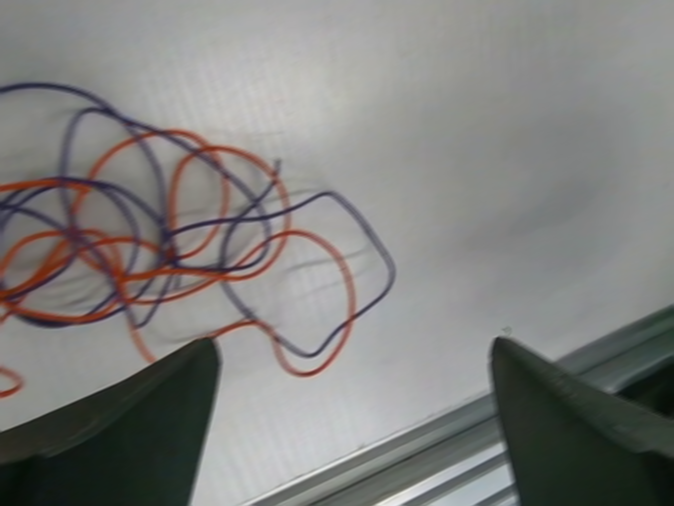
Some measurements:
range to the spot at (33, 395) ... 21.7 cm
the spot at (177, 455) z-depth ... 11.5 cm
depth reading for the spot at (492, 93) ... 25.8 cm
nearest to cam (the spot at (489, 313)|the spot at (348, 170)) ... The spot at (348, 170)
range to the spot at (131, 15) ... 20.2 cm
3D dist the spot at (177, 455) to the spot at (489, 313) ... 21.3 cm
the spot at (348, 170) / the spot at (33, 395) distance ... 16.2 cm
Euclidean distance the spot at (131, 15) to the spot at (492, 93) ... 15.9 cm
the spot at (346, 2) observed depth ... 22.6 cm
